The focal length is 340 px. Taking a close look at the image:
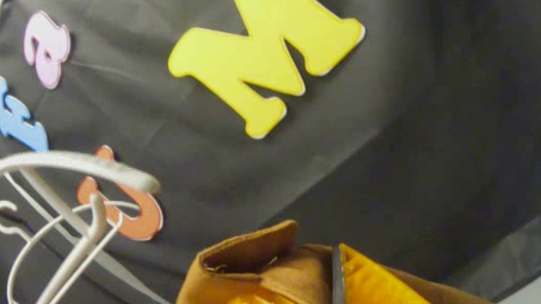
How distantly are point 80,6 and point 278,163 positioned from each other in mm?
682

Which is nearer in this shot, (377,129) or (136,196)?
(377,129)

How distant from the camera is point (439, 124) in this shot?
0.639 m

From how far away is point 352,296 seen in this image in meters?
0.100

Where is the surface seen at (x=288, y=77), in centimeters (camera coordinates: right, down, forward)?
(3.3, -16.9, 65.0)

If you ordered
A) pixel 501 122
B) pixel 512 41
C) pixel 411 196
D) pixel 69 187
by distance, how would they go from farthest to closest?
pixel 69 187, pixel 411 196, pixel 501 122, pixel 512 41

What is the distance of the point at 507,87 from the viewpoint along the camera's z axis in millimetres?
572

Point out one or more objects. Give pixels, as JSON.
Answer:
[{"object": "hangers", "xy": [40, 235]}]

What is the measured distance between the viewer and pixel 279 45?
0.624 m

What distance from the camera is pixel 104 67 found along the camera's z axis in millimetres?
721

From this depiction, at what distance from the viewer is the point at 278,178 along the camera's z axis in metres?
0.753

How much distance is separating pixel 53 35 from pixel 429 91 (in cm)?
97.1

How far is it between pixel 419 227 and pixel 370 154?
0.913 feet

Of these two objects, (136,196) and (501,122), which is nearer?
(501,122)

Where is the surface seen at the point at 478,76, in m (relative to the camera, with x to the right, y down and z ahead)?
(0.434, -0.173, 0.578)

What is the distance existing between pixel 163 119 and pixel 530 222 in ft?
3.481

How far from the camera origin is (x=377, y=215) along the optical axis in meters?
0.762

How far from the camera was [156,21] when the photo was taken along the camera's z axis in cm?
65.2
